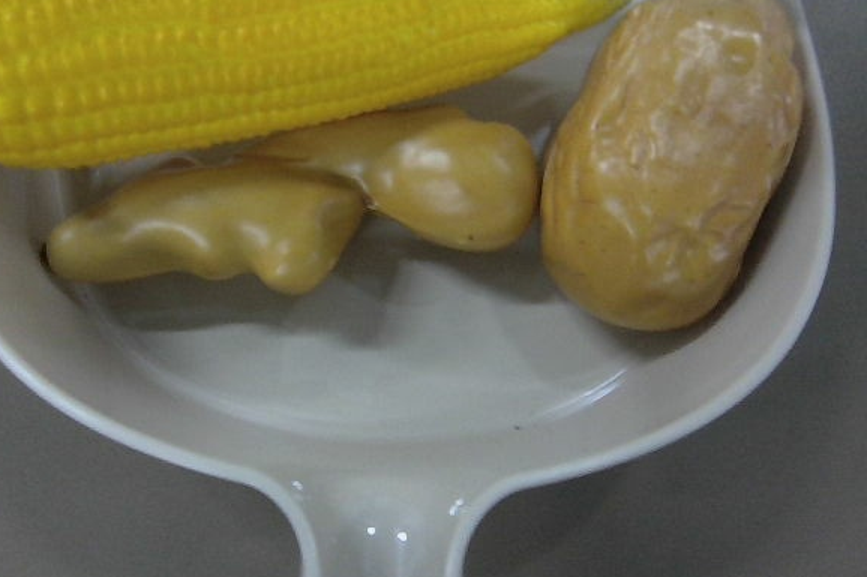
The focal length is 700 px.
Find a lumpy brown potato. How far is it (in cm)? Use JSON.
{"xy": [668, 156], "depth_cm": 16.6}
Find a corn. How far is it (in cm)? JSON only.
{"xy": [75, 53], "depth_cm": 15.7}
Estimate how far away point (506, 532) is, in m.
0.198
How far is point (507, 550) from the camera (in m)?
0.197
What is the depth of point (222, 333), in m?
0.207
